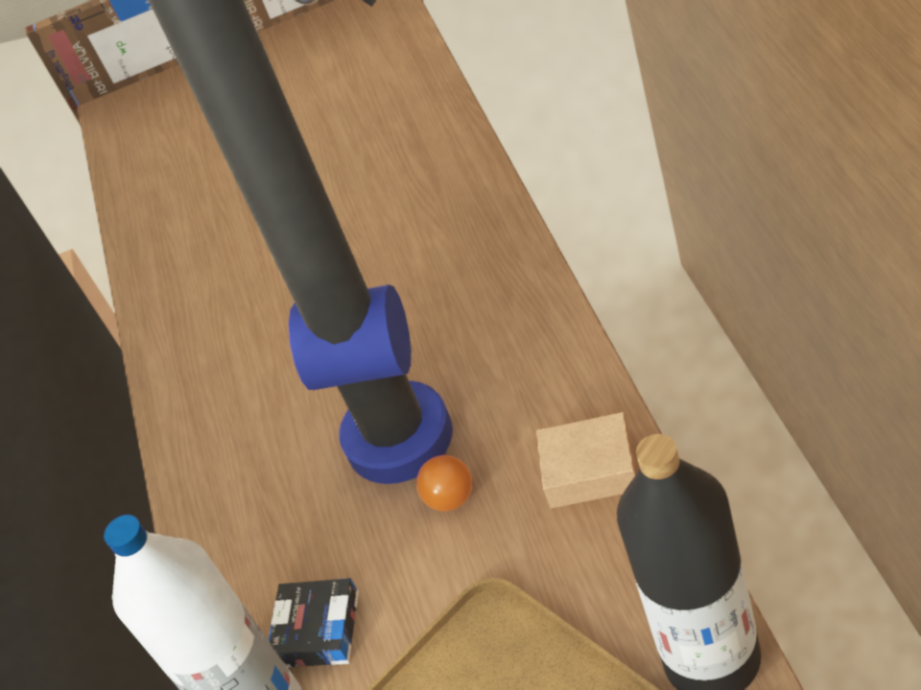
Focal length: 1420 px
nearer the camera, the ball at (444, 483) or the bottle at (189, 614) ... The bottle.
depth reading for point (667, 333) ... 2.67 m.
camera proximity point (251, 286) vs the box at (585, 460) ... The box at (585, 460).
